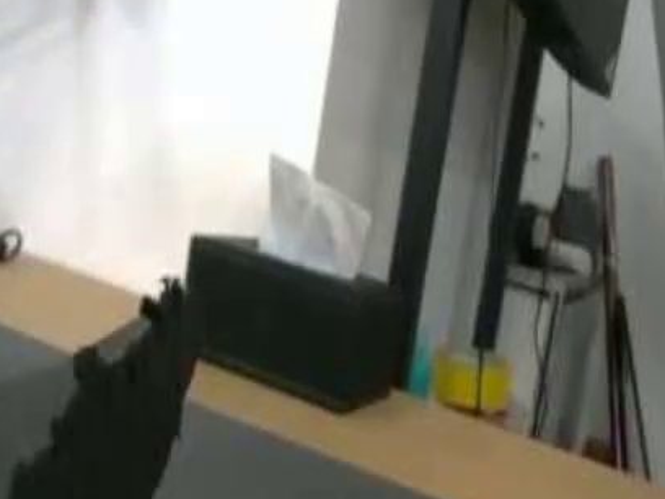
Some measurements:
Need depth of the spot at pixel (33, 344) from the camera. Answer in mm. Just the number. 802
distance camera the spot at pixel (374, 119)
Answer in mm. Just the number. 1162
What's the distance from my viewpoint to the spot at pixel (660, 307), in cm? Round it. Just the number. 303
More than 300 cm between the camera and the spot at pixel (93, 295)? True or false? False.
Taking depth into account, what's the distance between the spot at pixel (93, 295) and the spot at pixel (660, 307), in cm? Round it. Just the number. 253
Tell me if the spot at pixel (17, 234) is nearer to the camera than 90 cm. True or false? False.
